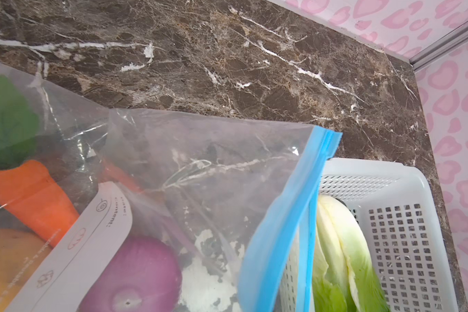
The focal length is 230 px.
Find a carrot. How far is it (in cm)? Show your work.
Pixel: (32, 203)
Opposite edges: (4, 170), (71, 225)
Size in pixels = sqrt((71 - 4)^2 + (225 - 170)^2) = 87 px
Real size ≈ 6.6 cm
Depth = focal length * real size / size in pixels = 230 * 6.6 / 87 = 17.4 cm
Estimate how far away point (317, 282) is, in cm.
26.3
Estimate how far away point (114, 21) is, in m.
0.284
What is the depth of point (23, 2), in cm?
24.3
